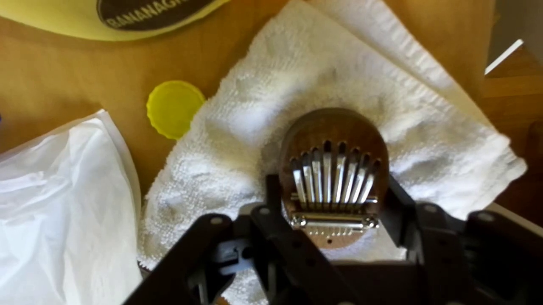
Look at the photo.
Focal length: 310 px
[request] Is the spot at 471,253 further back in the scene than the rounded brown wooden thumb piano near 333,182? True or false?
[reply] false
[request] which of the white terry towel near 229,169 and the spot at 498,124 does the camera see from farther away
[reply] the spot at 498,124
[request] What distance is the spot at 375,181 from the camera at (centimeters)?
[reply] 14.5 cm
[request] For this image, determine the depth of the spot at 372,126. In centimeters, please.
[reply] 14.1 cm
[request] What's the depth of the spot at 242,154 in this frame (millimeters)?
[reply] 158 mm
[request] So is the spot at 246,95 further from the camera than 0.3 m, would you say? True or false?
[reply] false
